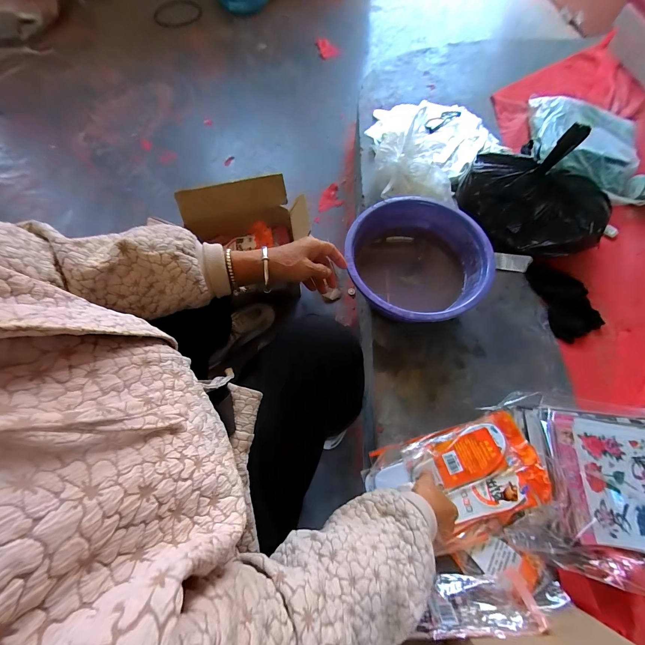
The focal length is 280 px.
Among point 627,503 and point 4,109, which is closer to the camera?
point 627,503

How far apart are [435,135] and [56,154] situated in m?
1.398

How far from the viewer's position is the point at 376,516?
34.2cm

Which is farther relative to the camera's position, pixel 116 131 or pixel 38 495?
pixel 116 131

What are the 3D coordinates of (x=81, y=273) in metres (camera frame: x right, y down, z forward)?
(-0.227, -0.046, 0.266)

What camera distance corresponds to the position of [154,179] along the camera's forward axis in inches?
41.23

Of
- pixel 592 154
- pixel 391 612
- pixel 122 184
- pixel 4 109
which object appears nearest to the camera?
pixel 391 612

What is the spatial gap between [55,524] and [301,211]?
72.8cm

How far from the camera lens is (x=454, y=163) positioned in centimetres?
84.7

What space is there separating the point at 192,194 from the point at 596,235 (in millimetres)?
965

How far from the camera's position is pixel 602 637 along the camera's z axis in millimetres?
341

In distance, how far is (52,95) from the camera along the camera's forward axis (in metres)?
1.212

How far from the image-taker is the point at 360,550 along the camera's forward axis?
28.2 centimetres

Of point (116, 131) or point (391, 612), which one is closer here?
point (391, 612)

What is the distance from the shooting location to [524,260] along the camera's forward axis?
0.684m

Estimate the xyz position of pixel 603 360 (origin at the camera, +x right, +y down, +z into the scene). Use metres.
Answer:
(0.585, 0.078, 0.587)

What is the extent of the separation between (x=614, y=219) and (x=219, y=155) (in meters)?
1.258

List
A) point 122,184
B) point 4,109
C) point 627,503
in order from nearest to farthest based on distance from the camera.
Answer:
1. point 627,503
2. point 122,184
3. point 4,109

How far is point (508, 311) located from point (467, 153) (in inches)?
21.75

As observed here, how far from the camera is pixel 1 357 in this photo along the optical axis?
14.4cm

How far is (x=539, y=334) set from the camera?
0.616 meters

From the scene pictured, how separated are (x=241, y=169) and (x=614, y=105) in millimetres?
1356

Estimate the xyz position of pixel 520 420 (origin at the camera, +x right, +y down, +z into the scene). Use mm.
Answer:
(380, 188, 541)
